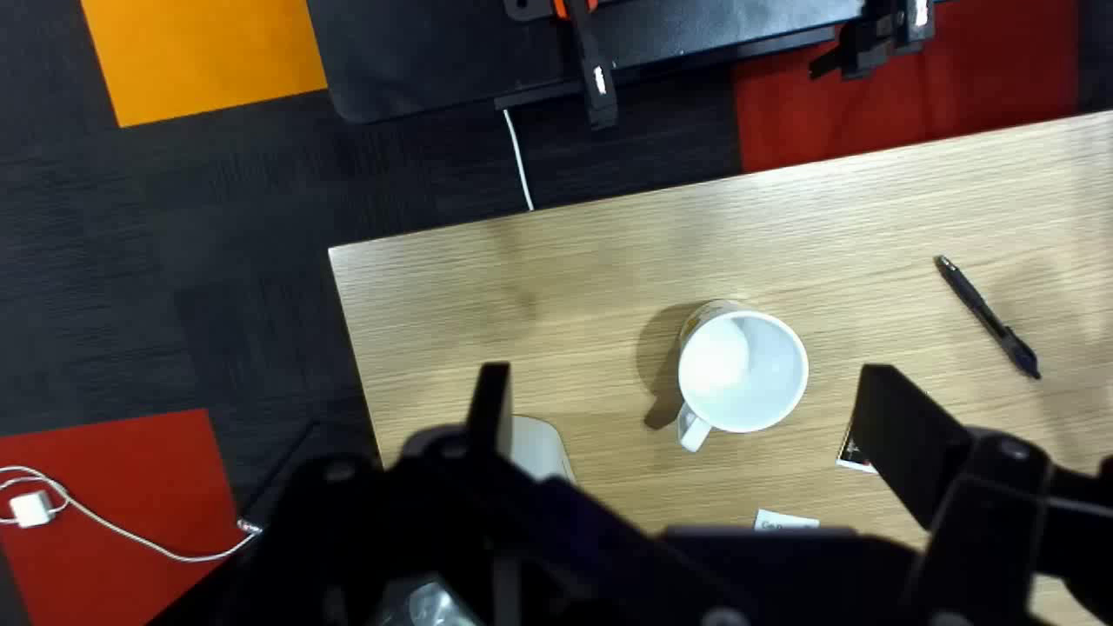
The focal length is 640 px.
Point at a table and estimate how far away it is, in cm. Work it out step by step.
Pixel: (565, 252)
Endpoints: (720, 180), (779, 512)
Apparent size = sqrt((779 - 720)^2 + (512 - 180)^2) = 337 px
Physical size ≈ 31.2 cm
Depth = focal length * physical size / apparent size = 640 * 31.2 / 337 = 59.3 cm
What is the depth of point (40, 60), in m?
1.257
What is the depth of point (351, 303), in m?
0.579
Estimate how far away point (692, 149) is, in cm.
121.7
